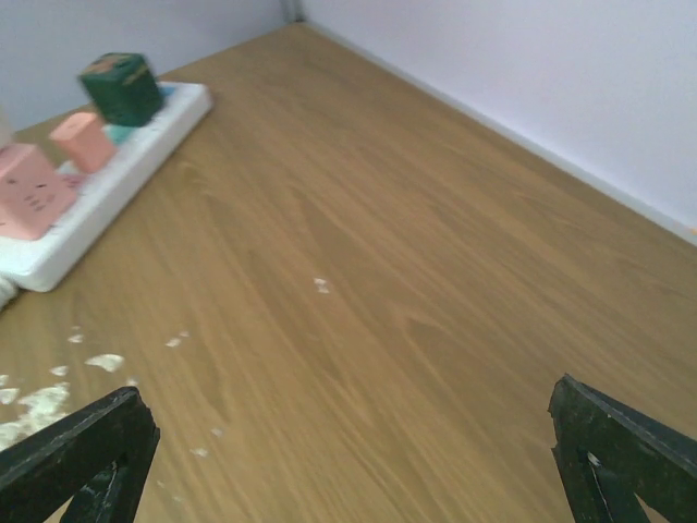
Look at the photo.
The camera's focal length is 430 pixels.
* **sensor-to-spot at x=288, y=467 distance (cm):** 26.7
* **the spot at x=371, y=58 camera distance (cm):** 62.4
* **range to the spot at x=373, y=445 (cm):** 27.0
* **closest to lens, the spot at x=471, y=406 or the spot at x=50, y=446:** spot at x=50, y=446
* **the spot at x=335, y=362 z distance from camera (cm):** 30.8
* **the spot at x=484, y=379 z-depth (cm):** 29.0
